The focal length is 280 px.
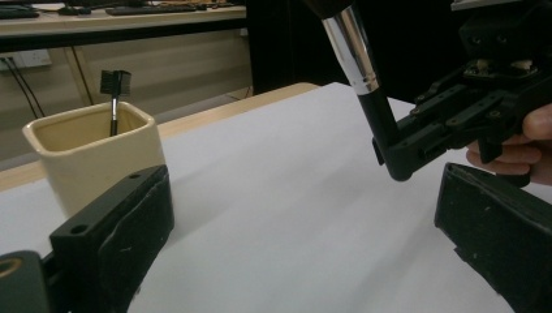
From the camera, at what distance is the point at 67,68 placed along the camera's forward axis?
3.869ft

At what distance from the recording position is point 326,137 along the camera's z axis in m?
0.447

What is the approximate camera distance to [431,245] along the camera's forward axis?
26.4 centimetres

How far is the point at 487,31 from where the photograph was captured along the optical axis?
0.196 metres

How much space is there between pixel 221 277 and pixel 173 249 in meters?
0.055

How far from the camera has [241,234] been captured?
27.2 cm

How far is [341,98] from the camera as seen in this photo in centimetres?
59.5

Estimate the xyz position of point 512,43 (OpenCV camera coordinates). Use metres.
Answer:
(0.157, -0.075, 0.187)

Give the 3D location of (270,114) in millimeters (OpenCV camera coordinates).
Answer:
(-12, -78, 520)

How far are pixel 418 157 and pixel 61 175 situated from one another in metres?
0.244

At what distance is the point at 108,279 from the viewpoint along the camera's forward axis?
0.060m

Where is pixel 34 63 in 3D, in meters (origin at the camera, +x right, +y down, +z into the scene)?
(-0.937, -0.361, 1.085)

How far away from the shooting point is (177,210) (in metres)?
0.299

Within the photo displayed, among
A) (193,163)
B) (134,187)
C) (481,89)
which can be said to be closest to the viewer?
(134,187)

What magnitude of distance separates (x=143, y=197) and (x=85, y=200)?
0.171 metres

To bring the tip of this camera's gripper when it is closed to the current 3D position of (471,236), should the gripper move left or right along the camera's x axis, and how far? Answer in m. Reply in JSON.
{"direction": "right", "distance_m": 0.040}

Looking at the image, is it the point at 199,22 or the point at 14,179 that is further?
the point at 199,22

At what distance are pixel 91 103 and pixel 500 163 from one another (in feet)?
4.971

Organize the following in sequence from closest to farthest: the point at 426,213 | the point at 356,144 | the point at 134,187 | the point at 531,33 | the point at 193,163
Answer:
the point at 134,187
the point at 531,33
the point at 426,213
the point at 193,163
the point at 356,144

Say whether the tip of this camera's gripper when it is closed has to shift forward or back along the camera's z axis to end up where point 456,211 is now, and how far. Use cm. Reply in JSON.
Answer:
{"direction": "back", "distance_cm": 3.9}

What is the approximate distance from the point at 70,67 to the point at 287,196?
1305 millimetres

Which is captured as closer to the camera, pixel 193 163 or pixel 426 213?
pixel 426 213

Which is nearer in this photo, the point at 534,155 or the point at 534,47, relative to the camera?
the point at 534,47

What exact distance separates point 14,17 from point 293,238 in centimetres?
147.7

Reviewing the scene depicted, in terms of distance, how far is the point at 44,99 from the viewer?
1.156 meters

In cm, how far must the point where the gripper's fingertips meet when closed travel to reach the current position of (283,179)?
23.8

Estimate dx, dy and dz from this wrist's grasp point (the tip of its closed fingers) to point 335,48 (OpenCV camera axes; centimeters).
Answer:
(2.4, -7.0, 4.9)
